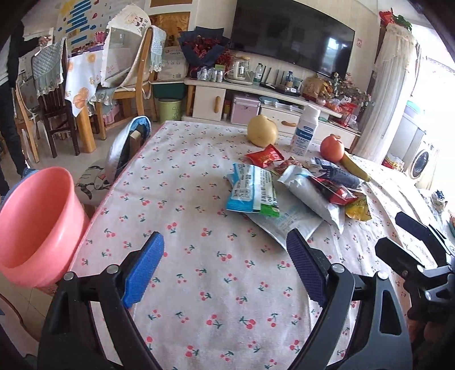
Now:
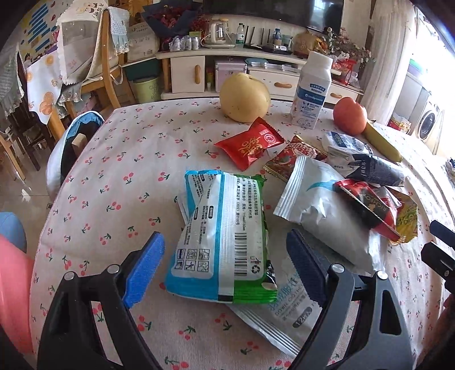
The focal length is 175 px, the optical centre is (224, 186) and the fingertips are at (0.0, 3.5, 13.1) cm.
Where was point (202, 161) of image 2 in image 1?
[238, 162]
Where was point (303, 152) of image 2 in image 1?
[294, 164]
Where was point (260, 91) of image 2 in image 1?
[272, 128]
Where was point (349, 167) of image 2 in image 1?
[319, 172]
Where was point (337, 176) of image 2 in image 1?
[310, 174]
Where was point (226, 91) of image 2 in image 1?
[251, 125]
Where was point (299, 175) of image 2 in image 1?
[290, 170]
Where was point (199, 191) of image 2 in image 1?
[242, 171]
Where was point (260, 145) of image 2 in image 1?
[270, 159]
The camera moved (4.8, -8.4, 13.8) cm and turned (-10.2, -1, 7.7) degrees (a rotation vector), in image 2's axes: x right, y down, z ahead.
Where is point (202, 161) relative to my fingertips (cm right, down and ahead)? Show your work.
Same point in image 1: (238, 162)
Lens distortion: small
Corrected for the turn = (238, 162) rotated by (10.2, 1, -7.7) degrees = (236, 127)
Shift in x = 236 - 202 = 34 px
Pixels from centre = 236 - 224 = 12 px
Depth = (focal length * move right - pixels from centre * move ahead) / shift = (175 * 4.8 - 12 * 13.8) / 34 = (840 - 165.6) / 34 = 674.4 / 34 = 19.8 cm
Right of the camera = (x - centre x) * depth / focal length = (202 - 224) * 19.8 / 175 = -2.5 cm
Down from the camera = (y - centre y) * depth / focal length = (161 - 186) * 19.8 / 175 = -2.8 cm
From the fingertips = (right, down, depth) - fingertips = (-2.5, -2.8, 19.8) - (0.0, 3.5, 13.1) = (-2.5, -6.3, 6.7) cm
Between the fingers? no
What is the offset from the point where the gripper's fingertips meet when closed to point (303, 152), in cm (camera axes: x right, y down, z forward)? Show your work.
Same point in image 1: (294, 164)
Lens distortion: small
Corrected for the turn = (294, 164) rotated by (10.2, 1, -7.7) degrees = (295, 121)
Shift in y = 121 - 152 = -31 px
Pixels from centre = 121 - 186 = -65 px
Depth = (focal length * move down - pixels from centre * move ahead) / shift = (175 * (-8.4) - (-65) * 13.8) / (-31) = (-1470 - (-897)) / (-31) = -573 / (-31) = 18.5 cm
Right of the camera ≈ 9.1 cm
Down from the camera ≈ -3.8 cm
From the fingertips = (right, down, depth) - fingertips = (9.1, -3.8, 18.5) - (0.0, 3.5, 13.1) = (9.1, -7.3, 5.4) cm
Between the fingers? no
